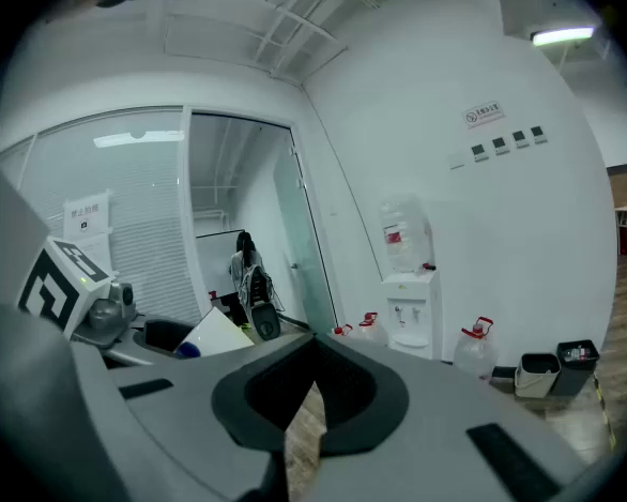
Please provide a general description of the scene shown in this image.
The image shows a white-walled indoor area, resembling an office, seen through a wide-angle lens above a grey device. A doorway with an open door leads to another room, beside a window with closed blinds. Along the wall on the right are a water dispenser, large plastic bottles and two bins.
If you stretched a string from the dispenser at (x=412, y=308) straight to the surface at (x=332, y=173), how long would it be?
roughly 1.315 m
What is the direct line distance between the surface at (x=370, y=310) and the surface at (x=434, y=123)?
roughly 1.567 m
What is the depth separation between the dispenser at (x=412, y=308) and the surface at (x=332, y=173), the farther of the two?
roughly 0.574 m
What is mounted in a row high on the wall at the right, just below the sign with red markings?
It is a row of wall switches or small control panels.
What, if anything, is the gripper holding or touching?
Nothing that can be seen.
